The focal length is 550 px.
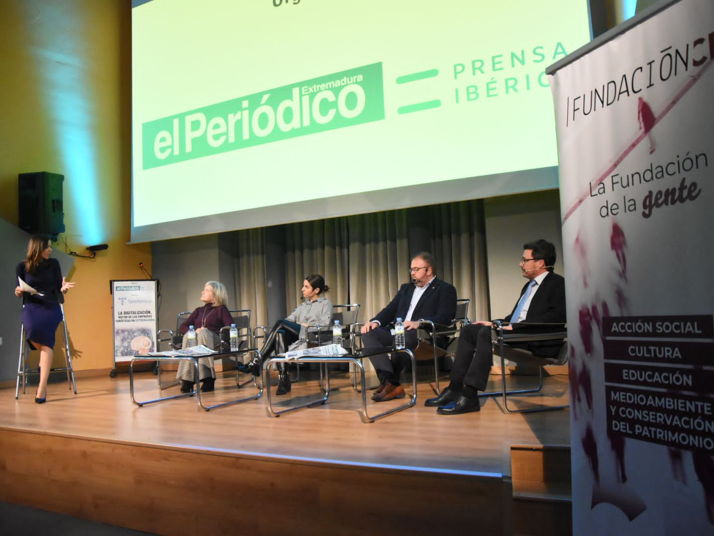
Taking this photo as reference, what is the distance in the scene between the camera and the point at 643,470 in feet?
4.35

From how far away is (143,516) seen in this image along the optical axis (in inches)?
97.3

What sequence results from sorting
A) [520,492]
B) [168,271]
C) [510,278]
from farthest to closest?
[168,271]
[510,278]
[520,492]

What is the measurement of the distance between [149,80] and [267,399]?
4.23 m

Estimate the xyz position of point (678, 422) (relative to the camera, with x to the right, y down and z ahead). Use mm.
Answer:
(747, 358, 1250)

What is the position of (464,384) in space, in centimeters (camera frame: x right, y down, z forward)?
(59, 63, 294)

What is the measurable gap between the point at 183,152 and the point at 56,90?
187 centimetres

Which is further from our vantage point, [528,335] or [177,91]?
[177,91]

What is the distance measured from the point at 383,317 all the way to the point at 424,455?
5.72 ft

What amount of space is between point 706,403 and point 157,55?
6021mm

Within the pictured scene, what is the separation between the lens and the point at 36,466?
114 inches

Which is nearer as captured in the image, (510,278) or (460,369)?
(460,369)

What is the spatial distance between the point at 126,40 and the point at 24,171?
87.0 inches

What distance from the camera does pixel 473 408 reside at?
9.70ft

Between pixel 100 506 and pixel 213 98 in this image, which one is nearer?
pixel 100 506

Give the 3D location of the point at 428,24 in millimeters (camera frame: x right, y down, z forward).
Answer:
(560, -1901, 4241)

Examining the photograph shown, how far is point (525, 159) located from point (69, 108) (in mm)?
5158

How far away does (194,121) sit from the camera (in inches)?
216

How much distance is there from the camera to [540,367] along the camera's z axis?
11.2 feet

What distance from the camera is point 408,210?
16.5ft

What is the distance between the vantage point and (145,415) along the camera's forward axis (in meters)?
3.41

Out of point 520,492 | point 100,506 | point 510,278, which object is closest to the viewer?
point 520,492

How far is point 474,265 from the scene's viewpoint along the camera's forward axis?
4.90m
